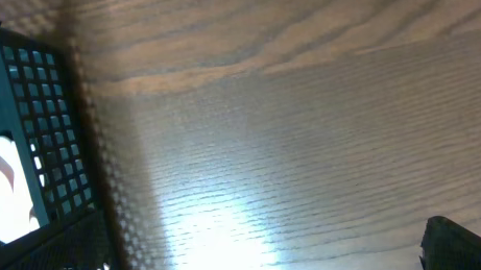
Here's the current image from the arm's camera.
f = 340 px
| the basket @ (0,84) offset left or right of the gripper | Left: 16 cm. |
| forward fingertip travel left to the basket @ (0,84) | 12 cm. |
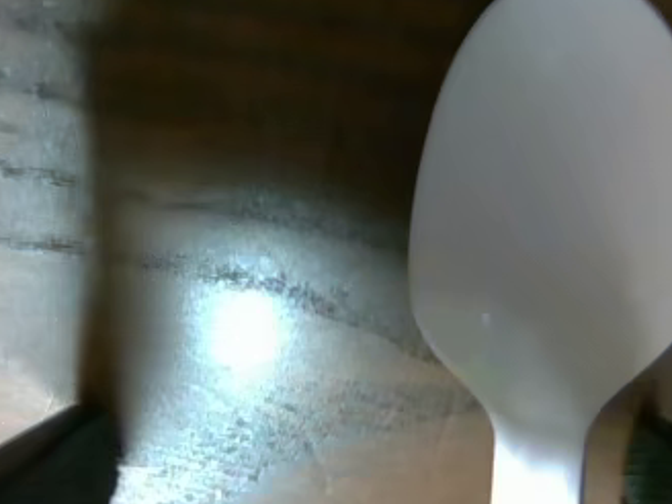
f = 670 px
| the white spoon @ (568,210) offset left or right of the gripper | Right: 2 cm. |
